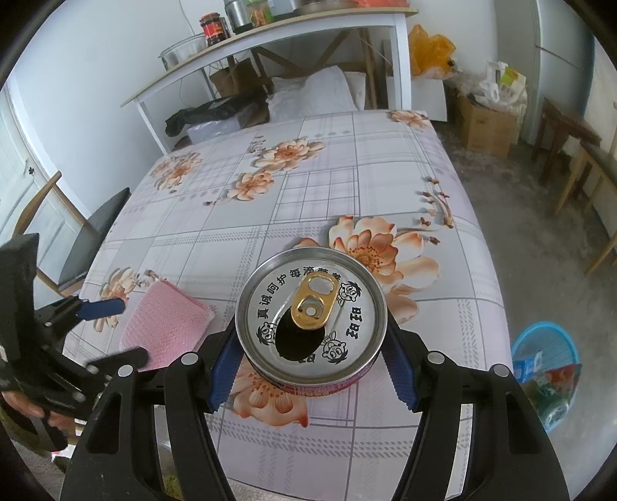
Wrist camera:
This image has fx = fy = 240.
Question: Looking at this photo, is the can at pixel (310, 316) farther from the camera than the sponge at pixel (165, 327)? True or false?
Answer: false

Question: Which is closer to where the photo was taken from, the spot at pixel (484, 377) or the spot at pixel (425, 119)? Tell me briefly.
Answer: The spot at pixel (484, 377), I think.

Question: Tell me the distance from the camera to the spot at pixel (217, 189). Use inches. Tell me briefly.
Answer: I'd say 13.0 inches.

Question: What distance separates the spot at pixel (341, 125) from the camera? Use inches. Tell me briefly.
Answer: Its depth is about 14.7 inches.

